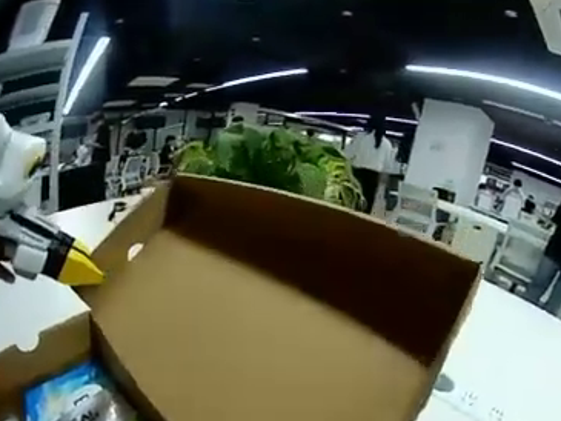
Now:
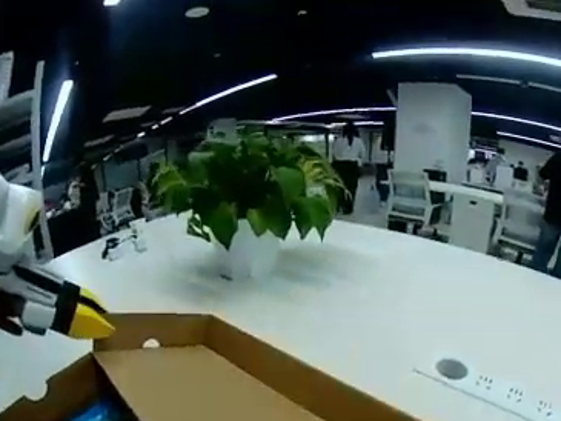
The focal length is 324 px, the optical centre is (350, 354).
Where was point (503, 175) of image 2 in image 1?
[511, 206]
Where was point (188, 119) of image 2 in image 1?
[212, 97]
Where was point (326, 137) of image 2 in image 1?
[343, 139]
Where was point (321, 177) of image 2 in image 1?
[341, 179]
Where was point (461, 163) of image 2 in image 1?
[472, 187]
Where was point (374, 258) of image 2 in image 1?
hidden
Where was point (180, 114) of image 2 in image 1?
[206, 91]
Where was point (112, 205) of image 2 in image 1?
[122, 169]
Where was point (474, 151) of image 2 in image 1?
[486, 177]
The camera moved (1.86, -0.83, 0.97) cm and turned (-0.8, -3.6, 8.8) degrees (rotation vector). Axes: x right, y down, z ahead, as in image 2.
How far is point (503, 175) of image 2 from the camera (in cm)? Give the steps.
In image 1: (511, 206)
Lens distortion: too large to triangulate
Depth by eye ≈ 415.8 cm
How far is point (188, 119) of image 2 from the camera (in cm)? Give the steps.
In image 1: (212, 97)
Lens distortion: too large to triangulate
Depth by eye ≈ 458.2 cm
